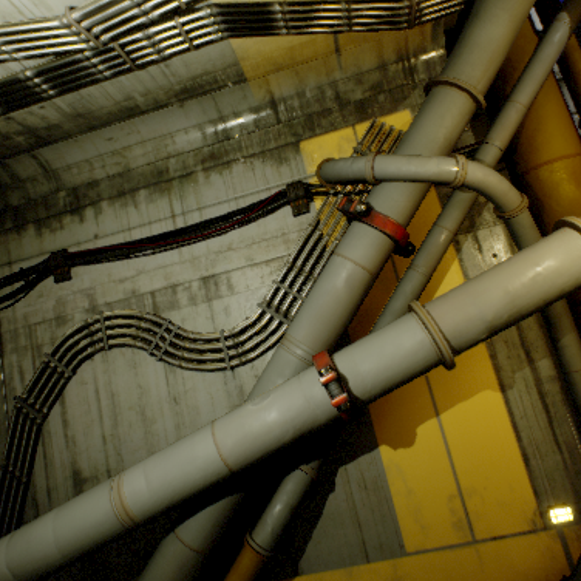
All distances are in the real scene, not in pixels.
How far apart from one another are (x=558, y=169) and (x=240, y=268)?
348 centimetres

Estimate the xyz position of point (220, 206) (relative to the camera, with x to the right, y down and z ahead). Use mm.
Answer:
(-839, -1015, 5777)

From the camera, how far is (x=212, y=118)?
5805 millimetres

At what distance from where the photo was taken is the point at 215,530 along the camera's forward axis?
4655 mm

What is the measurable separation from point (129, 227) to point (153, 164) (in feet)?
2.76

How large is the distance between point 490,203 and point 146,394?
4.34 metres

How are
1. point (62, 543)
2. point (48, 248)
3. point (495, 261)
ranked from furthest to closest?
point (48, 248) > point (495, 261) > point (62, 543)

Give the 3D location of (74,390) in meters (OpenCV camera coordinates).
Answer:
(-2.51, 1.14, 5.77)

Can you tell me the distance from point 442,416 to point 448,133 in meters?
2.81

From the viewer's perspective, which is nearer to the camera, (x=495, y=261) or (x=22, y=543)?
(x=22, y=543)

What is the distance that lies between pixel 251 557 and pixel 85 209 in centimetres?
431

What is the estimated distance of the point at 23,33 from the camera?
12.6ft

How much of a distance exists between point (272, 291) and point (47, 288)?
284cm

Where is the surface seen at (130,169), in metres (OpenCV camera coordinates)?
(-1.99, -1.53, 6.02)

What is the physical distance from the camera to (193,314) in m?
5.66

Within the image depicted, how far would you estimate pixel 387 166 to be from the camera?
15.1 ft

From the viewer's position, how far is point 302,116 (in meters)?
5.74

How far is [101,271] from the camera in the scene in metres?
5.91

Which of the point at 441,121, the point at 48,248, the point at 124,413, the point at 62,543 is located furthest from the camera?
the point at 48,248

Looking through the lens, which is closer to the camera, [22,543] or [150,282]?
[22,543]

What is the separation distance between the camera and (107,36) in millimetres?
4118

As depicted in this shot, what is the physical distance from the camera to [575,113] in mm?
5701

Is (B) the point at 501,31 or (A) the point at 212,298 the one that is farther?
(A) the point at 212,298
